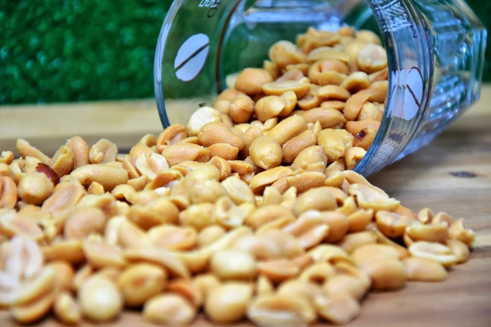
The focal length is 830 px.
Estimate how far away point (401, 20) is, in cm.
21.9
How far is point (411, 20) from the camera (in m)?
0.22
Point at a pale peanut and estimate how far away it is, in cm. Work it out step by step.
Location: (228, 302)
Edge pixels: (206, 315), (251, 287)
Apparent size = √((251 − 206)² + (315 − 287)²) = 53 px
Actual size ≈ 1.1 cm
Distance from the camera = focal length × actual size / apparent size = 830 × 1.1 / 53 = 17.2 cm
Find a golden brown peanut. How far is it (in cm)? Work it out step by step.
Location: (100, 175)
Edge pixels: (70, 173), (127, 177)
Apparent size = √((127 − 70)² + (177 − 173)²) = 57 px
Actual size ≈ 1.5 cm
Distance from the camera = focal length × actual size / apparent size = 830 × 1.5 / 57 = 21.8 cm
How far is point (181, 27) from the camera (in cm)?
25.0
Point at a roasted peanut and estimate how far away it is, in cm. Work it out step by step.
Location: (281, 311)
Edge pixels: (247, 310), (315, 312)
Apparent size = √((315 − 247)² + (312 − 310)²) = 68 px
Actual size ≈ 1.4 cm
Distance from the camera = focal length × actual size / apparent size = 830 × 1.4 / 68 = 17.1 cm
